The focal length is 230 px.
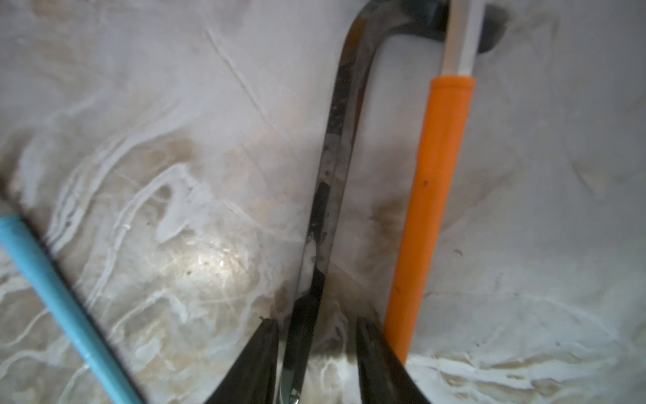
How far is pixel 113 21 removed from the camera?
7.2 cm

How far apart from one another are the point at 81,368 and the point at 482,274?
0.177 m

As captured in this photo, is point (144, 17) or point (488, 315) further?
point (488, 315)

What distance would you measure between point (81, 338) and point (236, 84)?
0.364ft

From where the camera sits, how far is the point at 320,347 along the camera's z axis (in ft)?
0.329

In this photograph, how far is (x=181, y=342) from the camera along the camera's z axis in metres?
0.098

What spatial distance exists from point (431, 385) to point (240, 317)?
0.309 ft

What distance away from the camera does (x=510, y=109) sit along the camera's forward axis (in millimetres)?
82

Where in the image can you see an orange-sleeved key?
(436, 175)

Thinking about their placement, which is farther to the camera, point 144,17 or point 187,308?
point 187,308

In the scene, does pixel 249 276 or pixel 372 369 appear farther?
pixel 249 276

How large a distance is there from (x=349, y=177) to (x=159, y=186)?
70mm

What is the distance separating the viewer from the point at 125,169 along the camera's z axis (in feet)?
0.268

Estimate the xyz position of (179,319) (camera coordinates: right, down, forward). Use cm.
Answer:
(-5.8, 4.6, 9.5)

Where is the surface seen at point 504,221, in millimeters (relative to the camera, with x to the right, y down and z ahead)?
(75, 8, 91)

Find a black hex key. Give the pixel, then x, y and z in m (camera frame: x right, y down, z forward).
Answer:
[335,140], at (0.006, -0.020, 0.081)

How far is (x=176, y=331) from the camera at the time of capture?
3.79 inches

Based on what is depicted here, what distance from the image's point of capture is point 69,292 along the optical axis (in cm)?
9.1

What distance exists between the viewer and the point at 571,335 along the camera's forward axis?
0.104 metres
